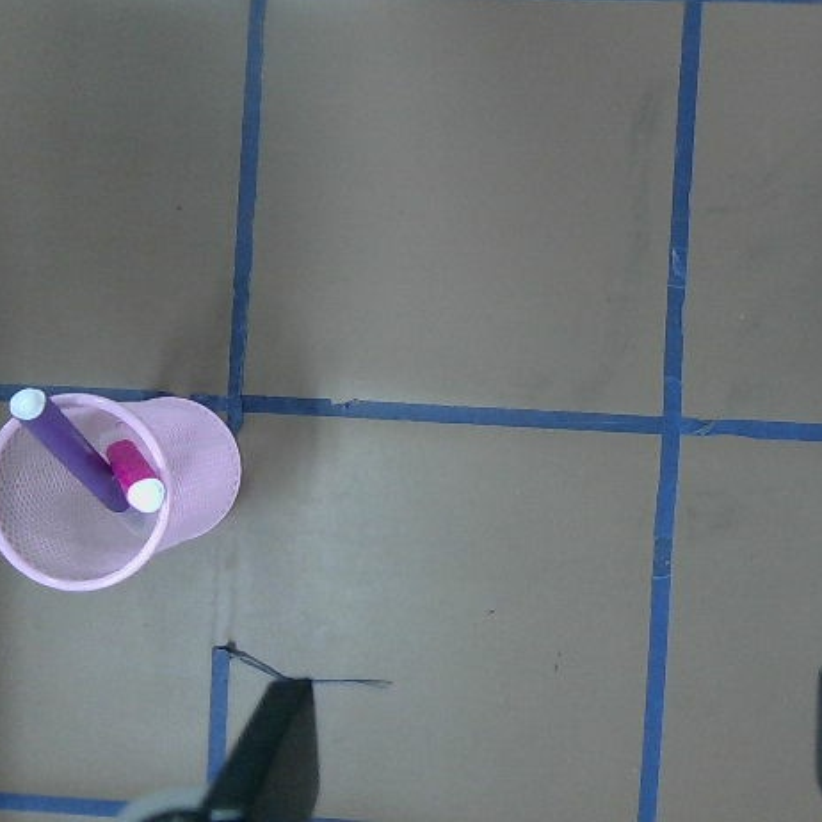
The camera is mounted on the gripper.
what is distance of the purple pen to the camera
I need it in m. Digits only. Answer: 0.312
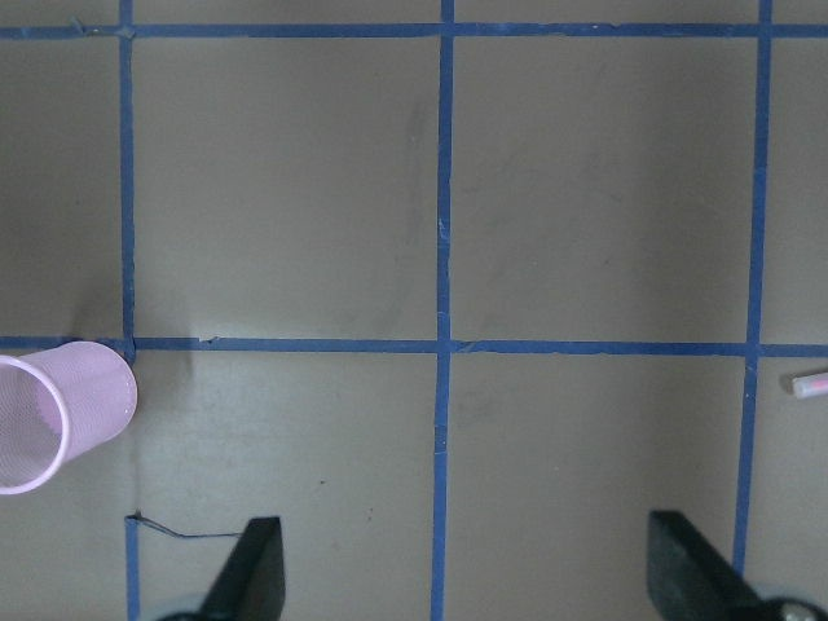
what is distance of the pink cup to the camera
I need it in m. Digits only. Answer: 0.390
